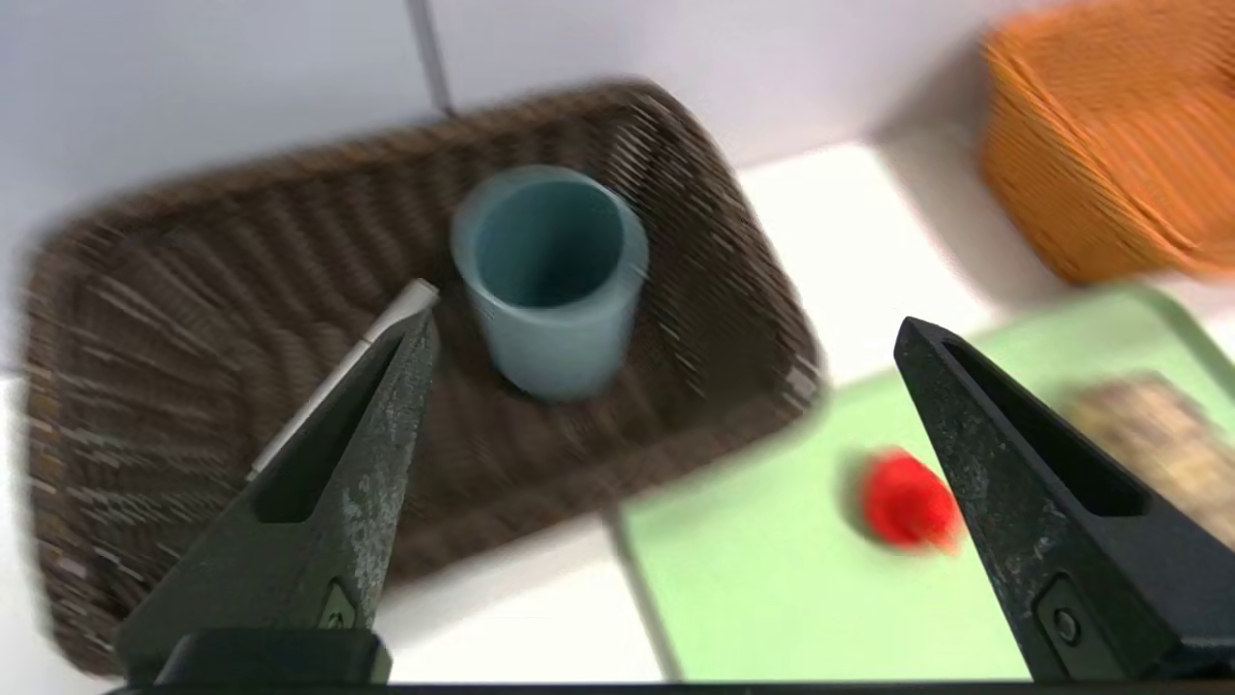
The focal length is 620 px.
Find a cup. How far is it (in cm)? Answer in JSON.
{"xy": [546, 235], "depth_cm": 29.6}
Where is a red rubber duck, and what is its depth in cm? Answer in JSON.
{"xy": [911, 508], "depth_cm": 30.2}
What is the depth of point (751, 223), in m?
0.28
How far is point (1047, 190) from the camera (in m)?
0.38
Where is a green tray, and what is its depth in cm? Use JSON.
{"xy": [786, 601], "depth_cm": 31.2}
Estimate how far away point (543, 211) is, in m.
0.28
